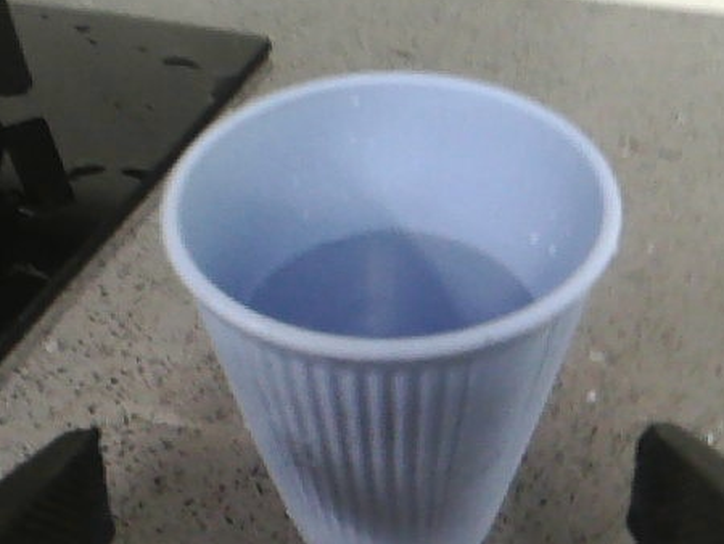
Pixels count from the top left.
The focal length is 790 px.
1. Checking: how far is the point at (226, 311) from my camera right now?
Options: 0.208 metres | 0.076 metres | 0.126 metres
0.126 metres
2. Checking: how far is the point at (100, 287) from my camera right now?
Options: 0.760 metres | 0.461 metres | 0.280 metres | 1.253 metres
0.280 metres
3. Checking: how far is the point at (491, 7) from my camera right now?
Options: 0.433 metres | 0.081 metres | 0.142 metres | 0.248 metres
0.433 metres
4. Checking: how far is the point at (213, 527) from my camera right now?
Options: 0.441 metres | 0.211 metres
0.211 metres
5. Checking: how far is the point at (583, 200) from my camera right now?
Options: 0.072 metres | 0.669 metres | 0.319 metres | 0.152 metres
0.152 metres
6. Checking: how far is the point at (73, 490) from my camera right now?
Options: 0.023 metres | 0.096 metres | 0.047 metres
0.096 metres
